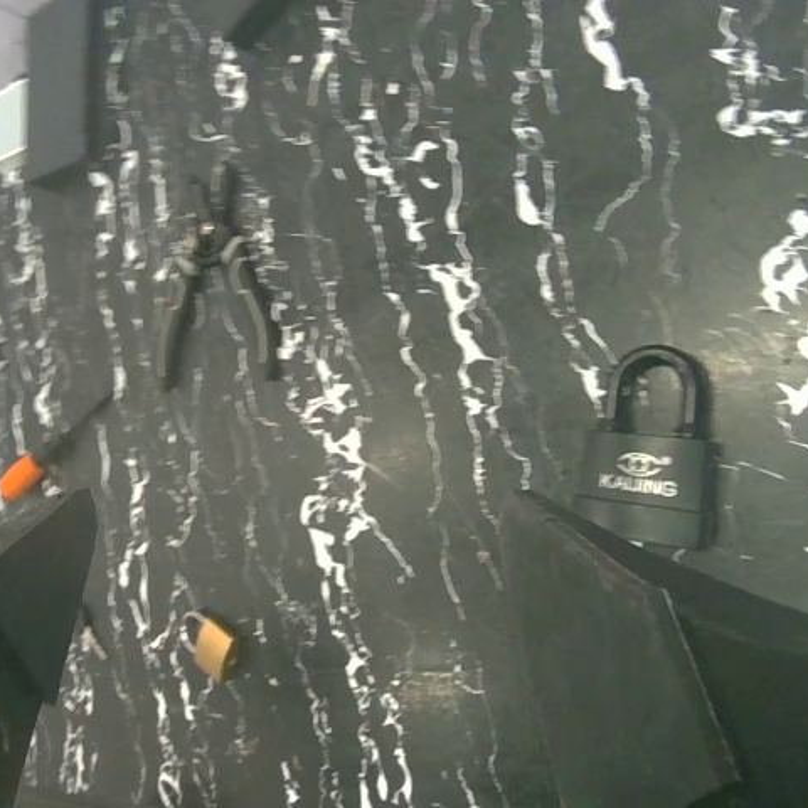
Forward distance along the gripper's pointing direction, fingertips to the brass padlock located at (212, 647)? 12 centimeters
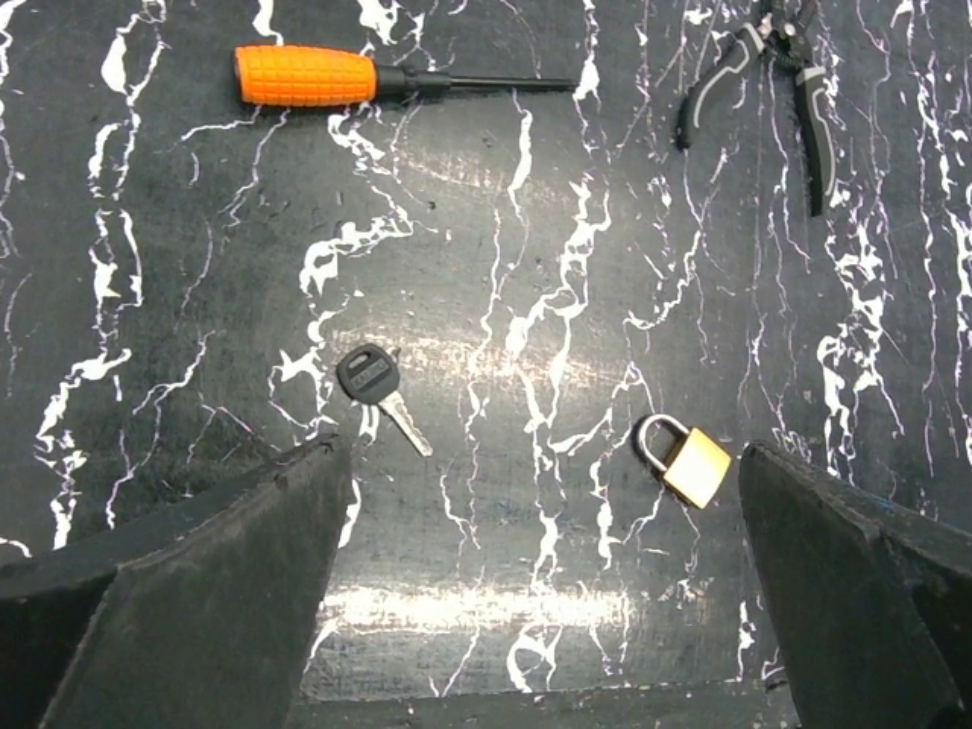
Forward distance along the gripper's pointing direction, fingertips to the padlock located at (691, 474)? 11 centimeters
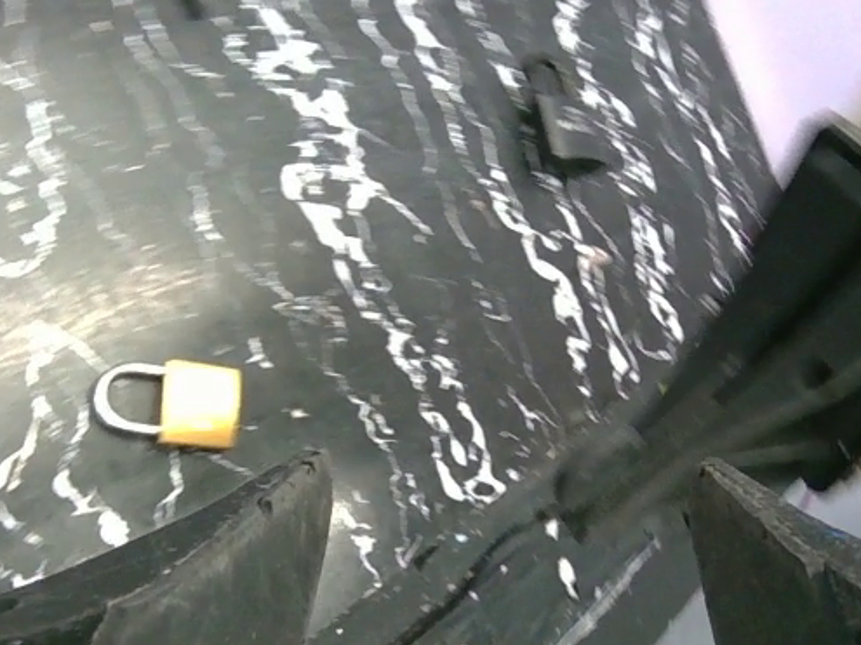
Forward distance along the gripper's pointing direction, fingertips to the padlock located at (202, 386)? 12 centimeters
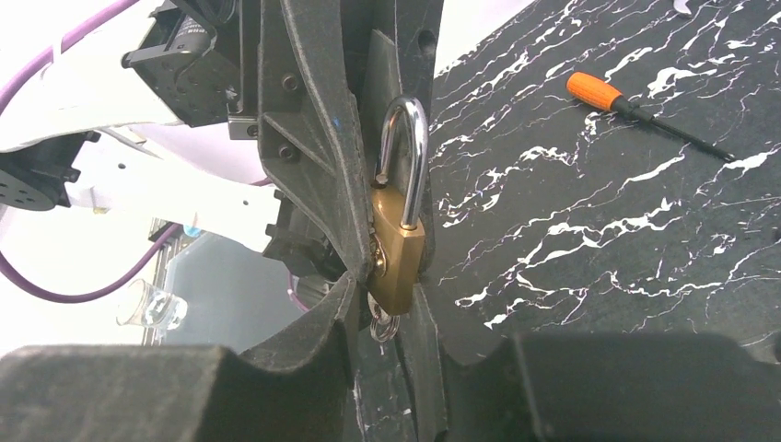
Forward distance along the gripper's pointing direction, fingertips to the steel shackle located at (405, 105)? 2 centimeters
